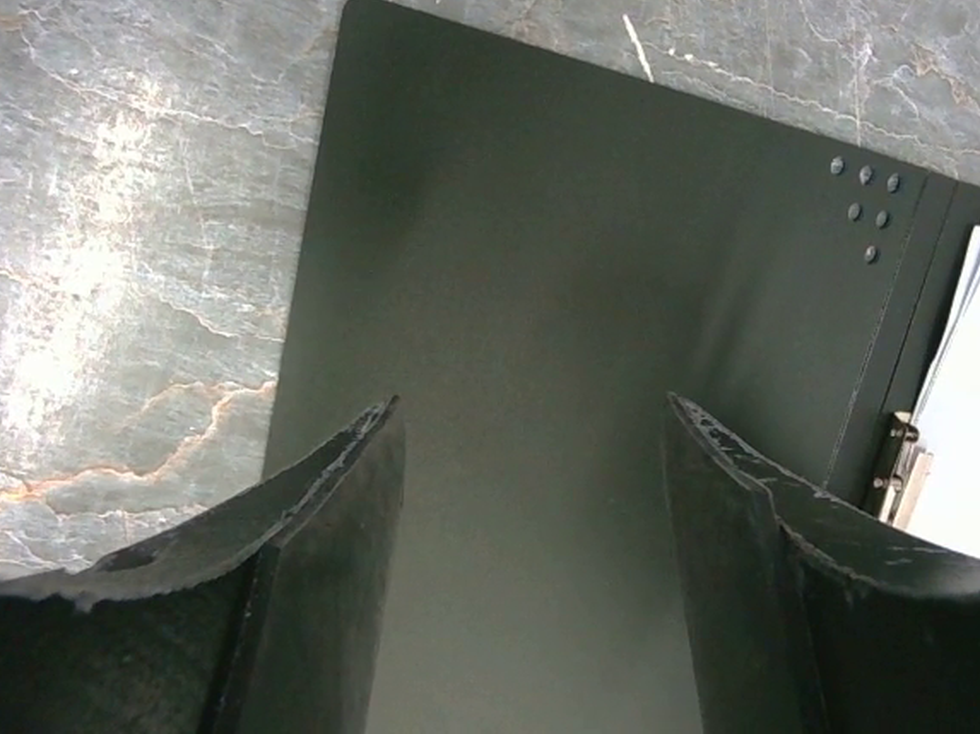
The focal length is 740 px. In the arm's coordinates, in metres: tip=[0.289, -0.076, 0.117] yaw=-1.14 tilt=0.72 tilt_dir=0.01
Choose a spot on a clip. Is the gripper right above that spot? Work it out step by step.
Clip: at (898, 464)
Where the gripper would land: (427, 311)
Offset right in the picture ≈ 0.217 m
Offset up in the picture ≈ -0.089 m
Picture right, in the arm's axes = (cos(yaw), sin(yaw)) = (cos(-1.14), sin(-1.14)) = (0.418, -0.909)
Picture up, in the arm's axes = (-sin(yaw), cos(yaw)) = (0.909, 0.418)
Move = offset right · picture right + offset up · picture up = 0.217 · (0.418, -0.909) + (-0.089) · (0.909, 0.418) = (0.010, -0.234) m
Goal = tip + move = (0.289, -0.076) + (0.010, -0.234) = (0.299, -0.310) m
Distance to move = √(0.010² + (-0.234)²) = 0.234 m
Lined up (within 0.02 m)? 0.234 ≥ 0.02, so no
